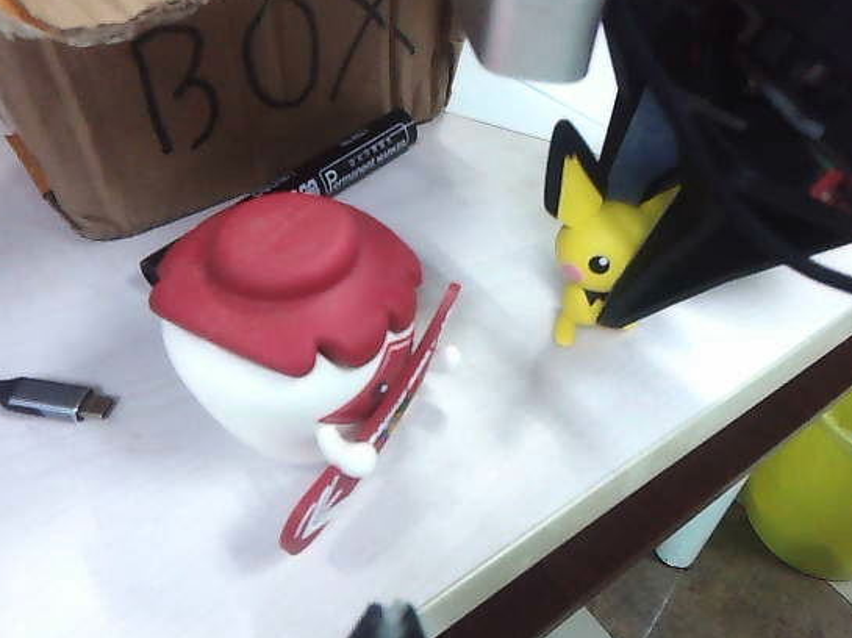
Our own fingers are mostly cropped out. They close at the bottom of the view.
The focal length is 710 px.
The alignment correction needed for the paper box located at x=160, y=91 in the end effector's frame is 10.0 cm to the left and 3.5 cm up.
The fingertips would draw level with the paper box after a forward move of 19.9 cm.
